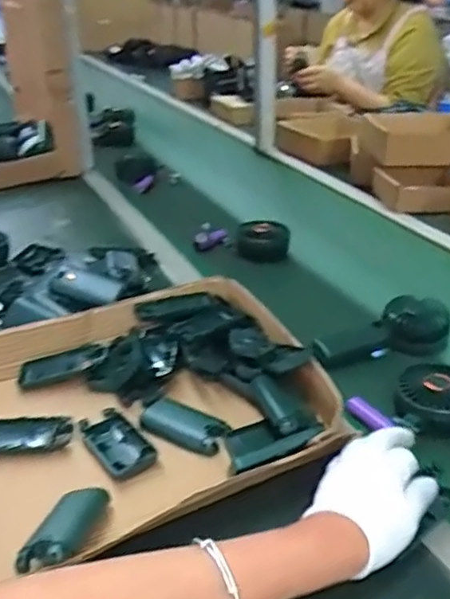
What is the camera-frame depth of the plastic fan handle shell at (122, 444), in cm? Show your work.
Opposite edges: (82, 419), (134, 476)
Physical size parallel to the image plane ≈ 7.4 cm
Size in the image = sqrt((134 - 82)^2 + (476 - 419)^2) = 77 px
Focal length ≈ 630 px
Distance = focal length * physical size / size in the image = 630 * 7.4 / 77 = 60.5 cm
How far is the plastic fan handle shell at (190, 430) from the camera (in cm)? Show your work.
Opposite edges: (140, 415), (218, 448)
Physical size parallel to the image plane ≈ 8.3 cm
Size in the image = sqrt((218 - 140)^2 + (448 - 415)^2) = 85 px
Distance = focal length * physical size / size in the image = 630 * 8.3 / 85 = 61.5 cm
